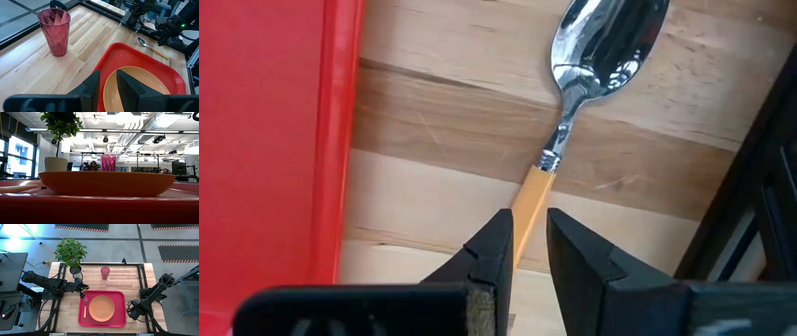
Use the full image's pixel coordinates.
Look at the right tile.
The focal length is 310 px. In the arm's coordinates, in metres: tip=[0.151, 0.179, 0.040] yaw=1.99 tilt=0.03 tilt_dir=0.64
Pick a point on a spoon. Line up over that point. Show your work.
Spoon: at (598, 58)
Where the gripper would land: (522, 162)
Error right in the picture ≈ 0.033 m
Error up in the picture ≈ 0.052 m
Picture right, in the arm's axes = (cos(yaw), sin(yaw)) = (cos(1.99), sin(1.99)) = (-0.407, 0.913)
Picture up, in the arm's axes = (-sin(yaw), cos(yaw)) = (-0.913, -0.407)
Move = error right · picture right + error up · picture up = 0.033 · (-0.407, 0.913) + 0.052 · (-0.913, -0.407) = (-0.061, 0.009) m
New position = tip + move = (0.151, 0.179) + (-0.061, 0.009) = (0.090, 0.188) m
Length of the move = √((-0.061)² + 0.009²) = 0.062 m
Lined up before moving (within 0.02 m)? 0.062 ≥ 0.02, so no
